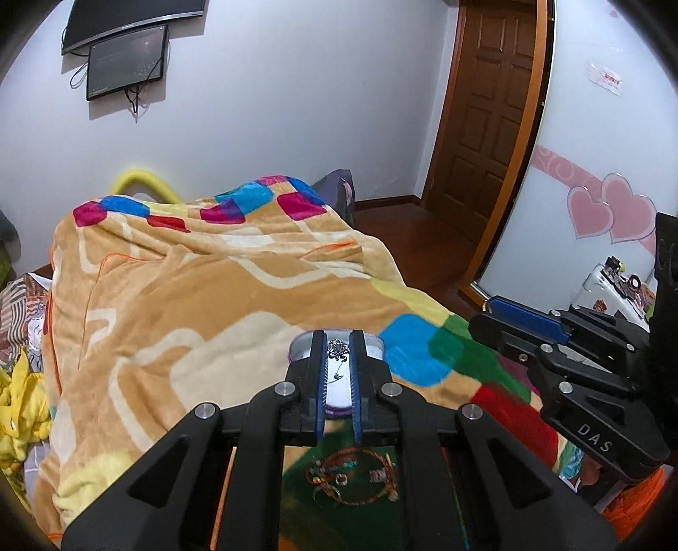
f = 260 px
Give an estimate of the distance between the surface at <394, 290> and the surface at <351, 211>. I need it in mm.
1172 mm or so.
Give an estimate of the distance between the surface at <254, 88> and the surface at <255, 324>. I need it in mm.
1267 mm or so.
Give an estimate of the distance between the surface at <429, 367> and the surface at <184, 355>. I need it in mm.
281 mm or so.
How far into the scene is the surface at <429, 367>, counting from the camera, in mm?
Roughly 274 mm from the viewpoint.
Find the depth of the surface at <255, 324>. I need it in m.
Roughly 0.30 m from the viewpoint.
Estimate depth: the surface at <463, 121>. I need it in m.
Roughly 1.52 m.
